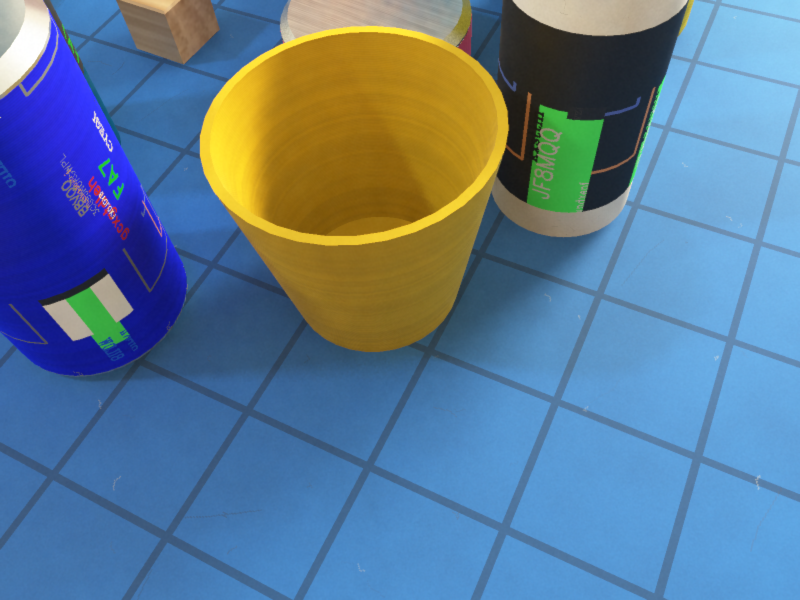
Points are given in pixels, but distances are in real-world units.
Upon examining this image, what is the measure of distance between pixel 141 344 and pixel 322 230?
3.15 inches

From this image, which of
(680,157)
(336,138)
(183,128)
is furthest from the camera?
(183,128)

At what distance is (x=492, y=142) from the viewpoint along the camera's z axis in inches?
8.30

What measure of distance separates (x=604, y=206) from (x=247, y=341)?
0.143 metres

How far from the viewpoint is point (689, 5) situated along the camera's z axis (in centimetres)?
32.4

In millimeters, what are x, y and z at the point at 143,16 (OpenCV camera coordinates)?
(-121, -134, 339)

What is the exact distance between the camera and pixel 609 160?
0.249m

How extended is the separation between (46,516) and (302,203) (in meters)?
0.137

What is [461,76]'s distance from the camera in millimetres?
225

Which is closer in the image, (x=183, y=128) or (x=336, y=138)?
(x=336, y=138)

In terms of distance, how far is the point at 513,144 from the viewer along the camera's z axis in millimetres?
257

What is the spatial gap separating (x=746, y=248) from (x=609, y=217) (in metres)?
0.053

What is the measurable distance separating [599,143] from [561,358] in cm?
7.5

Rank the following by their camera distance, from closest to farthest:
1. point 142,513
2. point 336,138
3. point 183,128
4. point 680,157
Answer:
point 142,513 < point 336,138 < point 680,157 < point 183,128

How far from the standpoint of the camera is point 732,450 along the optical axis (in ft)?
0.760

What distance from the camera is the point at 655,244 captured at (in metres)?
0.278

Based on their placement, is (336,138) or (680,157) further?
(680,157)

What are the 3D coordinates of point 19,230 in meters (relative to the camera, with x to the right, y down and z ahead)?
(-0.103, -0.019, 0.193)

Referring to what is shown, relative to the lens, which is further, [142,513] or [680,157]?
[680,157]

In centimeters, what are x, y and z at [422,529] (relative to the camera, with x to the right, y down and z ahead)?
(0.7, 7.2, 22.4)

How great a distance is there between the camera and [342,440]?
241 mm

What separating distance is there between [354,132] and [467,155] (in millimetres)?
46

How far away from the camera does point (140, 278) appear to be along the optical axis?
0.781ft
